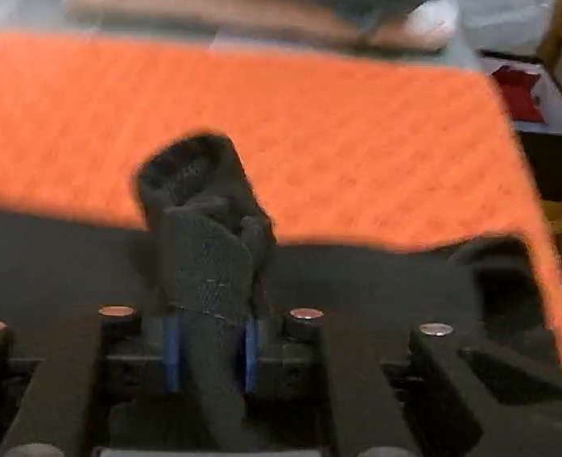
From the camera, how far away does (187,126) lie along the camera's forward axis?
0.34 m

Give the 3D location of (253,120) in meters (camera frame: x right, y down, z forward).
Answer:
(-0.016, -0.065, 0.355)

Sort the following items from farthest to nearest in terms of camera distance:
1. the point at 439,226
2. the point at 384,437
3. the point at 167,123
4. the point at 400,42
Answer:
the point at 400,42
the point at 167,123
the point at 439,226
the point at 384,437

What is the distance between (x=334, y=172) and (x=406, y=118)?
75 millimetres

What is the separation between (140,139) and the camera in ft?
1.10

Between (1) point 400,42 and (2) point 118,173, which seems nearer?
(2) point 118,173

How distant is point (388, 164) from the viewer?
332 mm

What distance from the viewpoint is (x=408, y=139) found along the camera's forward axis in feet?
1.16

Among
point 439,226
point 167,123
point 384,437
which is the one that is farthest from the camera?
point 167,123

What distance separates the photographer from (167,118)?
0.35 m

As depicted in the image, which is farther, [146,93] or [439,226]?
[146,93]

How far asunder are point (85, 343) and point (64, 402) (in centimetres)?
1.6

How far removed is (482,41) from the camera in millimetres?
964

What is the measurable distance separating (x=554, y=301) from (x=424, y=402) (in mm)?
217

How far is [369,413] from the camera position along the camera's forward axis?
0.07 m

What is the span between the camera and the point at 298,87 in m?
0.39

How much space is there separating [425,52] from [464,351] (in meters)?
0.39

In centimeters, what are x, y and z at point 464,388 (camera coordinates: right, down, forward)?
(2.4, 2.1, 7.5)

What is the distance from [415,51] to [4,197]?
31.5 centimetres

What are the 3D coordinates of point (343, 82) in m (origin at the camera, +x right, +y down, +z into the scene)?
(0.043, -0.097, 0.394)

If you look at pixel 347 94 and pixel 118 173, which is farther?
pixel 347 94

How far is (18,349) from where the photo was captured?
3.37 inches

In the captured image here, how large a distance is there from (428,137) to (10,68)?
291mm
